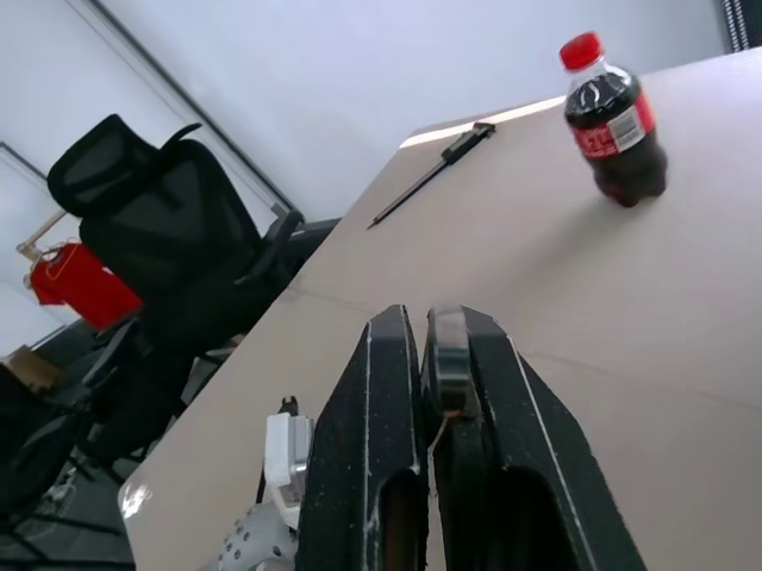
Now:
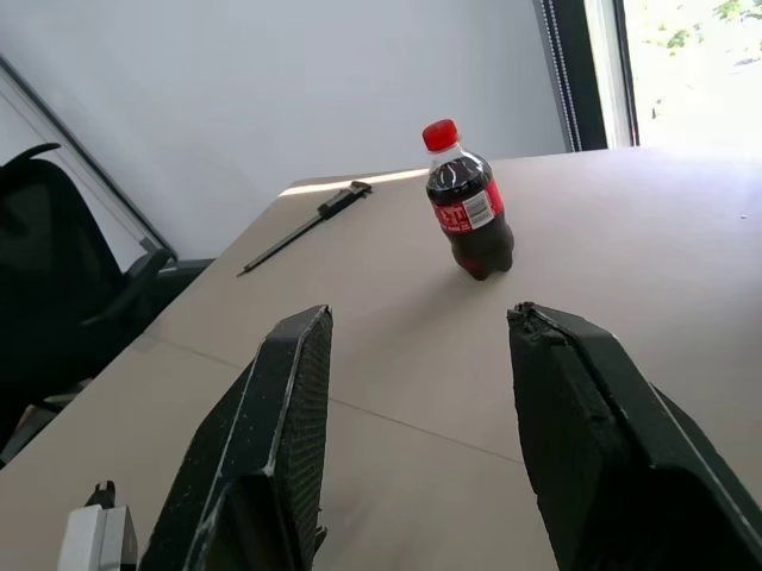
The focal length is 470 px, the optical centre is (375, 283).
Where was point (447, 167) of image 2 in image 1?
[588, 86]
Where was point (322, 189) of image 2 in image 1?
[443, 135]
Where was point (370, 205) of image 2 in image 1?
[496, 144]
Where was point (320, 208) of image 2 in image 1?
[444, 154]
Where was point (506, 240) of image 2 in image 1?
[659, 160]
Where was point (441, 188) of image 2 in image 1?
[581, 111]
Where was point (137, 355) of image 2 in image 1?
[285, 306]
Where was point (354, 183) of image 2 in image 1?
[476, 125]
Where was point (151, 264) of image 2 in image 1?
[285, 228]
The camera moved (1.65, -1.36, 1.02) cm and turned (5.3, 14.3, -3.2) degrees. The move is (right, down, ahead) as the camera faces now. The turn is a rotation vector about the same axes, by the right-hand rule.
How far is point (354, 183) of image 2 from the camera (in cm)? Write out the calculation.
In image 1: (476, 125)
Lens distortion: small
With the camera's turn undone = (476, 125) rotated by (-5.3, -14.3, 3.2) degrees = (363, 178)
Shift in x = 363 - 354 = 9 px, too small to triangulate
Estimated depth ~ 72.9 cm
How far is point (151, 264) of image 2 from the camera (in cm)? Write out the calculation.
In image 1: (285, 228)
Lens distortion: small
With the camera's turn undone = (285, 228) rotated by (-5.3, -14.3, 3.2) degrees = (158, 260)
Shift in x = 158 - 151 = 7 px, too small to triangulate
Estimated depth ~ 96.2 cm
